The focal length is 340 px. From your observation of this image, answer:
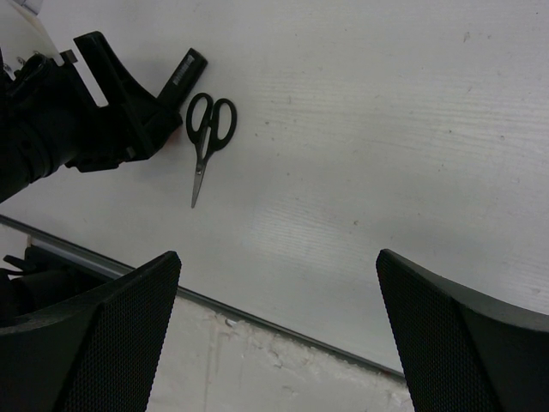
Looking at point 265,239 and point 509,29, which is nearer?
point 509,29

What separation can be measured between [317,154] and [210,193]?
120mm

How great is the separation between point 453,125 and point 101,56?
0.266m

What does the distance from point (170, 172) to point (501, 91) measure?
31.0 centimetres

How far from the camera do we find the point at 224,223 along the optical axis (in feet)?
1.122

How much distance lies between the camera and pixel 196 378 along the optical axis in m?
0.365

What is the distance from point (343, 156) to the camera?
28.7 cm

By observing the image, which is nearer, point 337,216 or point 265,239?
point 337,216

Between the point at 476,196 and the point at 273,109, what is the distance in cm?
18.4

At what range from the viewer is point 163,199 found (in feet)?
1.228

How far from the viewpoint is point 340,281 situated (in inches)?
11.62

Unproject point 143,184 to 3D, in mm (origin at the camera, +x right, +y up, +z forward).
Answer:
(-157, 31, 385)

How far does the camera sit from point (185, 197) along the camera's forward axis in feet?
1.182

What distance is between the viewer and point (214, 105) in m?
0.337

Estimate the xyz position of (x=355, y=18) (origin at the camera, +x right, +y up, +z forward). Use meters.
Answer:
(0.061, 0.158, 0.275)

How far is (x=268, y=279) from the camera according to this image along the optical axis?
32.5 centimetres

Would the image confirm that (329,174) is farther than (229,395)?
No

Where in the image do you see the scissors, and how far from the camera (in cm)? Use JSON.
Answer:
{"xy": [201, 161], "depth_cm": 34.8}
